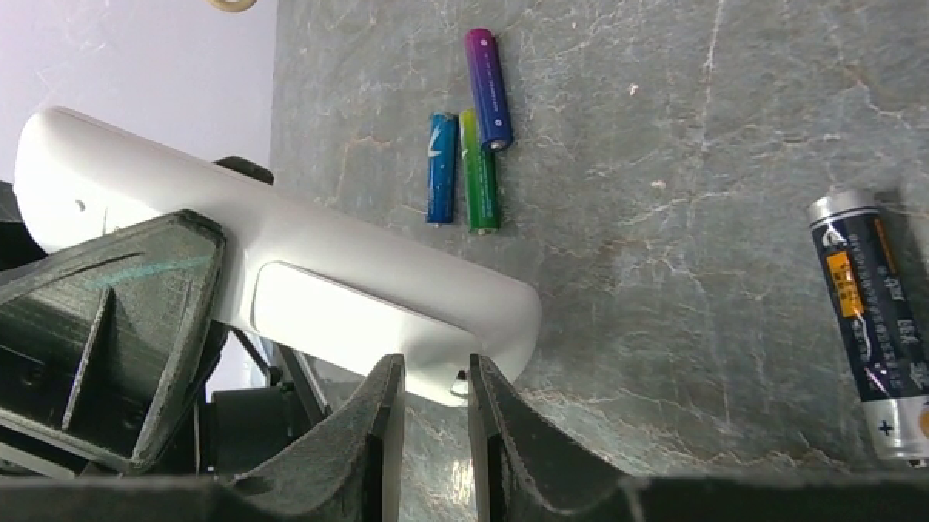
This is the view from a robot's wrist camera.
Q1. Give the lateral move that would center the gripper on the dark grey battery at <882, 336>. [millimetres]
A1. Around 68 millimetres to the right.

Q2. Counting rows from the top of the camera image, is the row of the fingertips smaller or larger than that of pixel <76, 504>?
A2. The row number is smaller for the fingertips.

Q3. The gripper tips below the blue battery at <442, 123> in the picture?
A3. Yes.

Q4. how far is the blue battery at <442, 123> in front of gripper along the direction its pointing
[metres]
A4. 0.114 metres or so.

